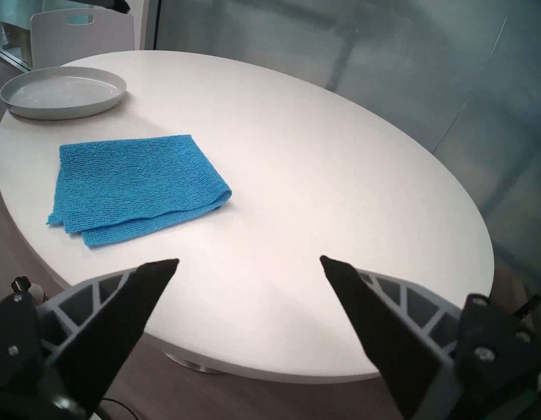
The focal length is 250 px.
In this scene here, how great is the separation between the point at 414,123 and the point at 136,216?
3.163ft

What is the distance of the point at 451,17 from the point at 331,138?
668mm

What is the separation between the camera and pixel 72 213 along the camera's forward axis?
0.169 metres

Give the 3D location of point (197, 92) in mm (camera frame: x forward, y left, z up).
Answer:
(450, 140, 228)

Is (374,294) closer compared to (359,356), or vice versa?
(374,294)

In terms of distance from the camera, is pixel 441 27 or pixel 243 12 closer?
pixel 441 27

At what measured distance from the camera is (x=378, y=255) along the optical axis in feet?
0.862

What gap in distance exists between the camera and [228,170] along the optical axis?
0.290 meters

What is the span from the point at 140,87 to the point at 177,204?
0.315 m

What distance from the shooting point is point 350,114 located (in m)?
0.664

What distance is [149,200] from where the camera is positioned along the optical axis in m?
0.208

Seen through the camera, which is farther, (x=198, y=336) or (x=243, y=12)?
(x=243, y=12)

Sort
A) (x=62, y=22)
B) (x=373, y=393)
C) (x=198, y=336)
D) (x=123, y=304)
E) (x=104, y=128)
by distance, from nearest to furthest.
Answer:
(x=123, y=304) → (x=198, y=336) → (x=104, y=128) → (x=62, y=22) → (x=373, y=393)

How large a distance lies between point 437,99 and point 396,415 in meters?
1.157

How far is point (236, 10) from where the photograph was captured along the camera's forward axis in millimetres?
904

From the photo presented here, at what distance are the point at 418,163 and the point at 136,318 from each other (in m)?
0.620

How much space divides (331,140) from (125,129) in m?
0.354

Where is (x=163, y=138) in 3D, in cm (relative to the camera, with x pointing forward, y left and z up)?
(27.4, 12.4, 8.4)

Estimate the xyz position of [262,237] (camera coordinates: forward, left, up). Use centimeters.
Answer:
(22.9, 0.7, -2.6)

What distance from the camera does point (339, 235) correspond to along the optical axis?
0.872 feet

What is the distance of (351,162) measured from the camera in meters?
0.420

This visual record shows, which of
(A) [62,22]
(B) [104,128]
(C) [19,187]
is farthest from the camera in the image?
(A) [62,22]

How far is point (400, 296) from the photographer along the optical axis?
3.19 inches
